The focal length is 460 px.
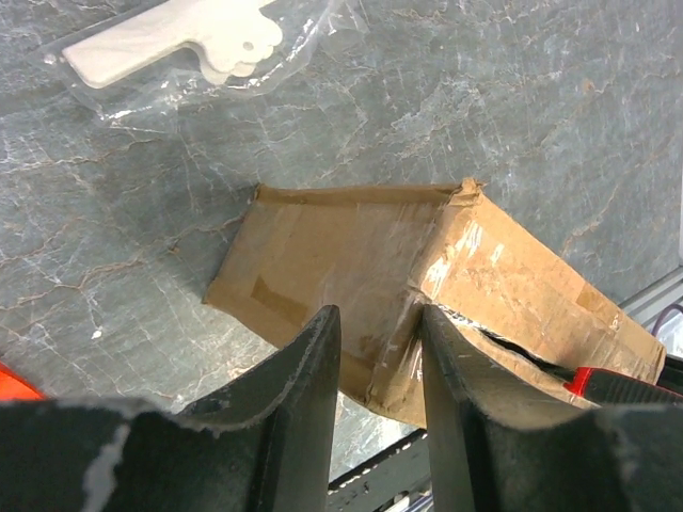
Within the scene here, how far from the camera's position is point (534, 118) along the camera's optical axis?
410 mm

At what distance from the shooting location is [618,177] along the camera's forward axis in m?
0.511

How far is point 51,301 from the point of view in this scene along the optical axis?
232 mm

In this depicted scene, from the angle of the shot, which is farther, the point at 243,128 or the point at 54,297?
the point at 243,128

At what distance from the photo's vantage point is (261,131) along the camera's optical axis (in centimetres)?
27.6

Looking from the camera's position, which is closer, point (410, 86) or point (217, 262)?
point (217, 262)

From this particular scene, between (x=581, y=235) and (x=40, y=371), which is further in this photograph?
(x=581, y=235)

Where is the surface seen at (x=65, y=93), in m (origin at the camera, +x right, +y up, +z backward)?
(-0.126, 0.075, -0.224)

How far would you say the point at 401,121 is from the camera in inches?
12.97

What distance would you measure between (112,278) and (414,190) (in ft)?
0.553

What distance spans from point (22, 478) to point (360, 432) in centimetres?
33.8

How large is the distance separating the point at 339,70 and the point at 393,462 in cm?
29.9

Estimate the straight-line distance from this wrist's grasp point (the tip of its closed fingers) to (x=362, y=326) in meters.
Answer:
0.007

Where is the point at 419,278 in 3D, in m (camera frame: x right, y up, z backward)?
(0.024, -0.007, -0.141)

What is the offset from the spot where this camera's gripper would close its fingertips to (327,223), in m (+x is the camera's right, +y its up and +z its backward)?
(-0.018, 0.033, -0.048)

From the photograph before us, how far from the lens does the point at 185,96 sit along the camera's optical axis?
0.250 metres

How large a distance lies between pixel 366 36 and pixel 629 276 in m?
0.465

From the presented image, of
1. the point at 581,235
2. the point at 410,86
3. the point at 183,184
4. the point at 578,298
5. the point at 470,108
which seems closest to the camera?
the point at 578,298

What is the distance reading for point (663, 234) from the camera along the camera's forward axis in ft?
1.962

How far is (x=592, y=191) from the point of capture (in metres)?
0.482

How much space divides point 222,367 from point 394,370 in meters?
0.171

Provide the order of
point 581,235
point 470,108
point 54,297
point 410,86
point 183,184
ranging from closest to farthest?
point 54,297
point 183,184
point 410,86
point 470,108
point 581,235

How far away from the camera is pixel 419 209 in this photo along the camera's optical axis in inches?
6.01

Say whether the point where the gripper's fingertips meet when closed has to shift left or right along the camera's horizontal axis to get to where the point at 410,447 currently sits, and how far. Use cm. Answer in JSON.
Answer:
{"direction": "right", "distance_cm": 4.6}

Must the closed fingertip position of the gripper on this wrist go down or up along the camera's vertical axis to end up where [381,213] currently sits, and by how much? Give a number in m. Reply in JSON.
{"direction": "up", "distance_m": 0.034}

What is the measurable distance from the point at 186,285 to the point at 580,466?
0.831 ft

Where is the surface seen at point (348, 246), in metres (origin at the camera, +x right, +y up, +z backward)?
(0.003, 0.003, -0.176)
